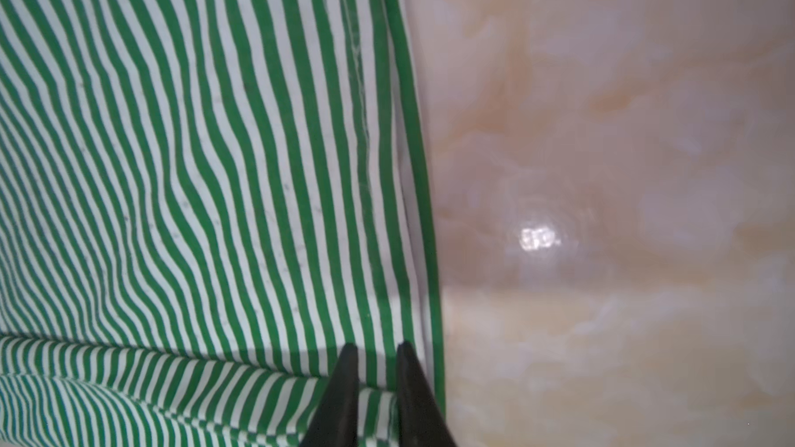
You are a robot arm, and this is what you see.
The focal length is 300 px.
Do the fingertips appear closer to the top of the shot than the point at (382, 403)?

yes

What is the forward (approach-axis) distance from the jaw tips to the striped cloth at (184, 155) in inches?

2.1

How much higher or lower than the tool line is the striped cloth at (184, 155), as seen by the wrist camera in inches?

1.8 up

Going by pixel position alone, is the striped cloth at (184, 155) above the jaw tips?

yes

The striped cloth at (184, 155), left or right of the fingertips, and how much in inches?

3.0 left

